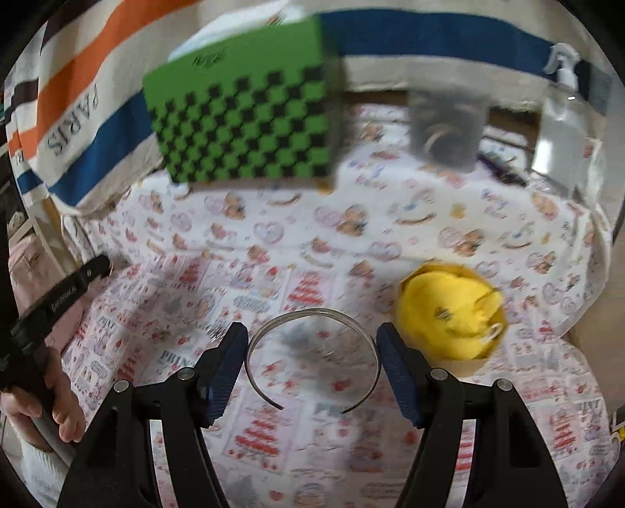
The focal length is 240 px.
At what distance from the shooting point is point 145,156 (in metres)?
0.245

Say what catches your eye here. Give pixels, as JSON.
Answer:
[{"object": "clear container", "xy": [449, 129]}, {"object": "thin silver open bangle", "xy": [313, 324]}, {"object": "spray bottle", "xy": [563, 117]}]

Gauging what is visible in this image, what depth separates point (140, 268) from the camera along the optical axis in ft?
1.187

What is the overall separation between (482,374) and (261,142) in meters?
0.297

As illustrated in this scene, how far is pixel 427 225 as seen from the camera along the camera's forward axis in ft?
0.718

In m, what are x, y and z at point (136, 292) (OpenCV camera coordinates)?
(-0.278, 0.046, 0.301)

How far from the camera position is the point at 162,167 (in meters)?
0.271

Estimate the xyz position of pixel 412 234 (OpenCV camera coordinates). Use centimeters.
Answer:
(10.2, -3.0, 23.0)

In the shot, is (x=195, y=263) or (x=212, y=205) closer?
(x=212, y=205)

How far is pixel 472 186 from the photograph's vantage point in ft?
0.586

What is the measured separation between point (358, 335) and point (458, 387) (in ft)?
0.568

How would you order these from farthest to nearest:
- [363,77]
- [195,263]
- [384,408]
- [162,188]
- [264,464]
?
1. [195,263]
2. [162,188]
3. [363,77]
4. [384,408]
5. [264,464]

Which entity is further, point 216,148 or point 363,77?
point 363,77

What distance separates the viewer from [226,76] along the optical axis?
135 mm

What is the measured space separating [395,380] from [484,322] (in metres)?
0.189

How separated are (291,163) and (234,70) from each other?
93mm

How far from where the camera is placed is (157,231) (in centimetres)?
32.1

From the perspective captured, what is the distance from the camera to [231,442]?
155 mm
